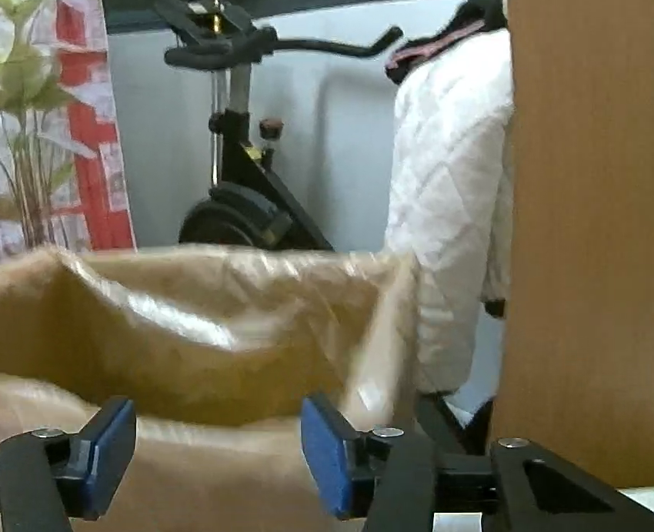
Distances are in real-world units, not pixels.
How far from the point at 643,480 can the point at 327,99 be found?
1264 millimetres

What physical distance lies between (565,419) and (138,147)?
4.694 feet

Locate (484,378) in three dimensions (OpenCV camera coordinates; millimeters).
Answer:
(319, 220, 1112)

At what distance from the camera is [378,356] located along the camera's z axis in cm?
24.9

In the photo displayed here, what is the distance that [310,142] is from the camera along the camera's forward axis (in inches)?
64.43

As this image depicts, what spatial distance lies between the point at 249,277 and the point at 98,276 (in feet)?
0.431

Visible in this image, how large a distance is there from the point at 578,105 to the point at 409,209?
0.353 metres

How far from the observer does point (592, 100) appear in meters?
0.497

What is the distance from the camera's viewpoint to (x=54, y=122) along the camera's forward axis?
1.068 metres

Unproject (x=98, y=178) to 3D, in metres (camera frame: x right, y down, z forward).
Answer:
(-0.490, -0.193, 1.174)

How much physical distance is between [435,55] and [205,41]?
532mm

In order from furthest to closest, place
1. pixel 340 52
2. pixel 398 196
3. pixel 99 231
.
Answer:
pixel 340 52 → pixel 99 231 → pixel 398 196

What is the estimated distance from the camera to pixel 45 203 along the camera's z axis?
1091 mm

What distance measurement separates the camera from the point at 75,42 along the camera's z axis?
1.064 m

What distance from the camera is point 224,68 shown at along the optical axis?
0.991 m

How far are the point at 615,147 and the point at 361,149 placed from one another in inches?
41.38

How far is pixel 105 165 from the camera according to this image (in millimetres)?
1181

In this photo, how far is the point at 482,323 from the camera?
3.165ft

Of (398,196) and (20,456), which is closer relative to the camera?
(20,456)

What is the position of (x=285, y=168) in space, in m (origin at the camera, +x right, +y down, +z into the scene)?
(-0.120, -0.292, 1.713)

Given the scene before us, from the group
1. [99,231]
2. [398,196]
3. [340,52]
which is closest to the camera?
[398,196]

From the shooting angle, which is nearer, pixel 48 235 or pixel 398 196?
pixel 398 196

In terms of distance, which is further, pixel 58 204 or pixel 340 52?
pixel 340 52
